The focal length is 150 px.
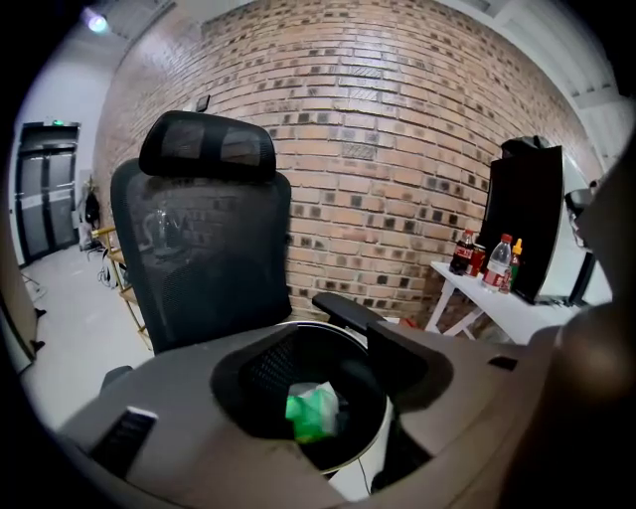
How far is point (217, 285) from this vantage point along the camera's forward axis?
1.192 feet

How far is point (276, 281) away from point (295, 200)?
309mm

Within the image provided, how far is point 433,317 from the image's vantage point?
49.0 cm

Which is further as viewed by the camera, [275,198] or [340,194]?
[340,194]

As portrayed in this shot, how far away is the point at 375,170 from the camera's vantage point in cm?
48.8

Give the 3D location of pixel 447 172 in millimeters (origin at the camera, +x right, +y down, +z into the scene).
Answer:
(455, -296, 448)

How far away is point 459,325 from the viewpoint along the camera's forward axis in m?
0.396

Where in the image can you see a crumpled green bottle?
(315,415)

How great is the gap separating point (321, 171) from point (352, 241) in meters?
0.285

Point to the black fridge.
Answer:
[527, 234]

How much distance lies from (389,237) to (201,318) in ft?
2.233

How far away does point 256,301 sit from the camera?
0.441m

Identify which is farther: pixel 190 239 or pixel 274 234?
pixel 274 234

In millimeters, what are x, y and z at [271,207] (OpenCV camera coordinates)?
(-179, -135, 450)

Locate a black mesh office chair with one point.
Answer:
(204,240)

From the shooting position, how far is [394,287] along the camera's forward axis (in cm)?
61.1

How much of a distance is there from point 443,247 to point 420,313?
0.340 m

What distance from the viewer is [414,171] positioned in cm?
46.9

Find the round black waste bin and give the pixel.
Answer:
[356,423]

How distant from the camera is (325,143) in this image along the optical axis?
1.569 ft

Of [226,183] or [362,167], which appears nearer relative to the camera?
[226,183]
